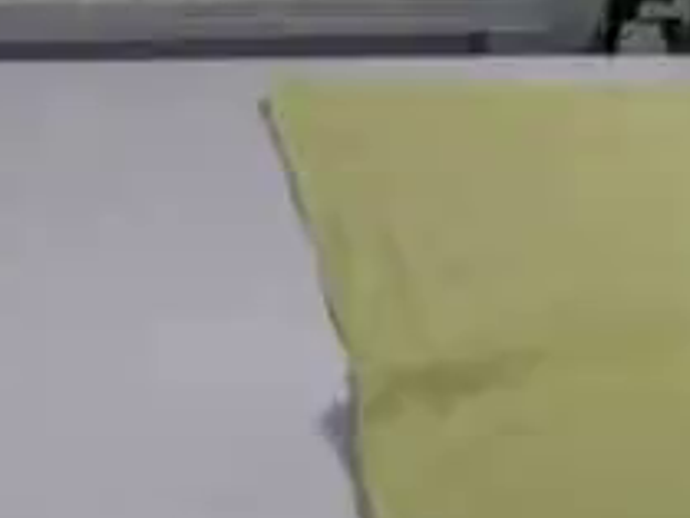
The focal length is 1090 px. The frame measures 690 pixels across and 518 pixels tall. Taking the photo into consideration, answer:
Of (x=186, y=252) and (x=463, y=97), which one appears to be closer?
(x=186, y=252)

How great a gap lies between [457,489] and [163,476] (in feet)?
0.242

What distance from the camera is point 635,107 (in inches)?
22.32

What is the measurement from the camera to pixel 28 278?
14.80 inches

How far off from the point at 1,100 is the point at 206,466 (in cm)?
34.1

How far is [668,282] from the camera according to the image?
376 millimetres

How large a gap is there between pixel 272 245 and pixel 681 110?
266 mm

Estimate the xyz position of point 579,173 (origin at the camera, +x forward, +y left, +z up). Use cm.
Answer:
(47.5, -10.2, 3.7)

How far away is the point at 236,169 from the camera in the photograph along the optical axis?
0.473 metres

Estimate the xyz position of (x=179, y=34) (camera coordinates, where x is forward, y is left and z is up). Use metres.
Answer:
(1.063, 0.158, 0.214)

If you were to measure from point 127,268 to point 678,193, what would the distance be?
0.230m

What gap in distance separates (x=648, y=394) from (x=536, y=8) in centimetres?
83.4

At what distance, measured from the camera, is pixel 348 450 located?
0.285m

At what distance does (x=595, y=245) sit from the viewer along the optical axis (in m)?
0.403

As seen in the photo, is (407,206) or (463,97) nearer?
(407,206)

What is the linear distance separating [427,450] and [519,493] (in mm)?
28

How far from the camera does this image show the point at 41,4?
3.380ft

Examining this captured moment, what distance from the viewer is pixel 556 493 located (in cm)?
26.5

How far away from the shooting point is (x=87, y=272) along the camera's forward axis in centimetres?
38.0

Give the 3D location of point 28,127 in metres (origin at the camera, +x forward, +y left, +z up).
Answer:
(0.523, 0.150, 0.062)
